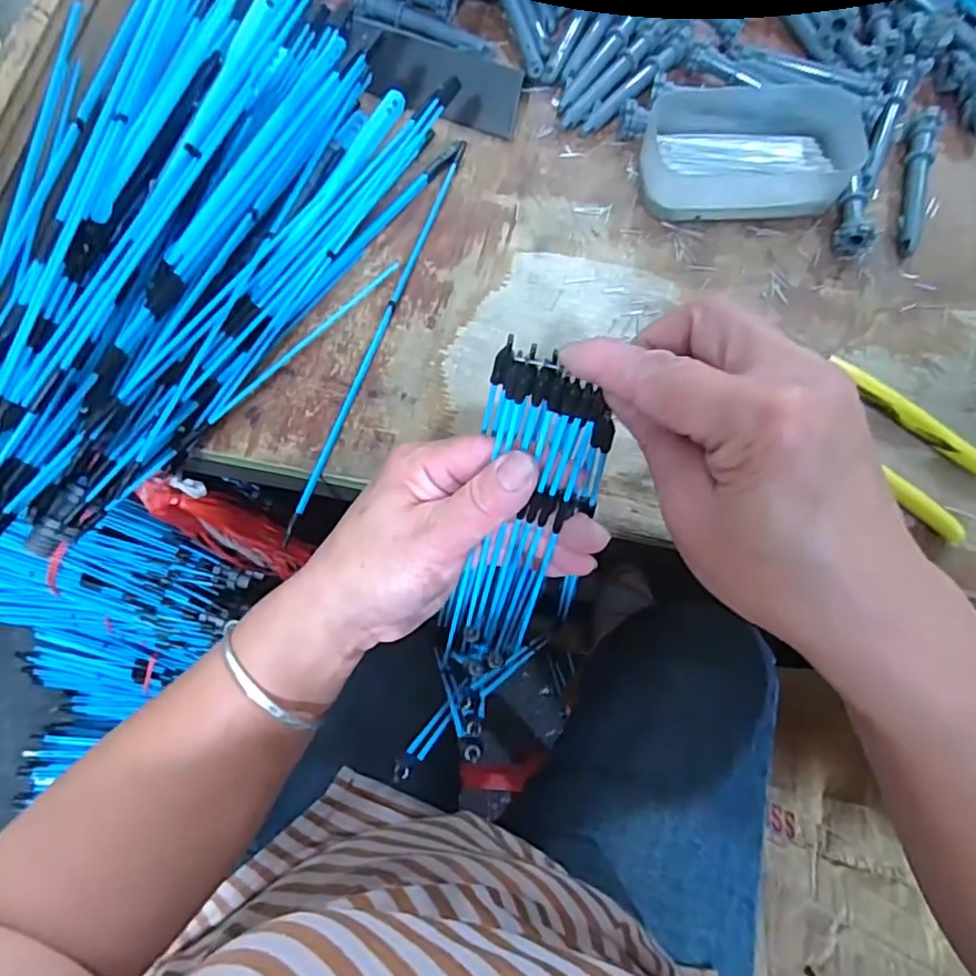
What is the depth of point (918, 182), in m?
0.371
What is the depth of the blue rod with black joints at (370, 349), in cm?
35.5
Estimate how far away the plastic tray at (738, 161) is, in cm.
37.5
